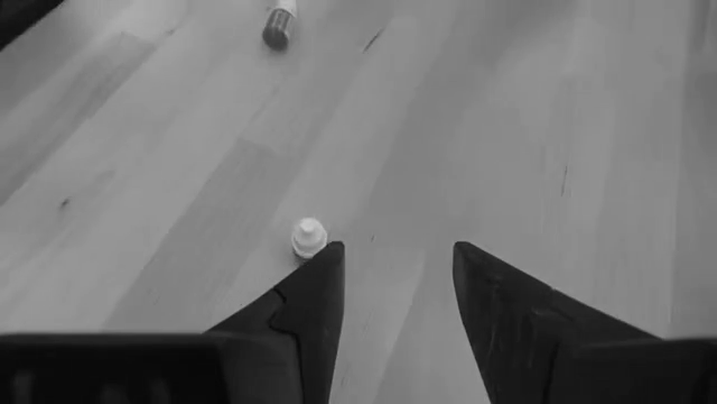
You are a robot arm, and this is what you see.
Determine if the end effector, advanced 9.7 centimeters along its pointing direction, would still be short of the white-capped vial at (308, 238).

Nope

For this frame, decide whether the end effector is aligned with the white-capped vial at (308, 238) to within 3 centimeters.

Nope

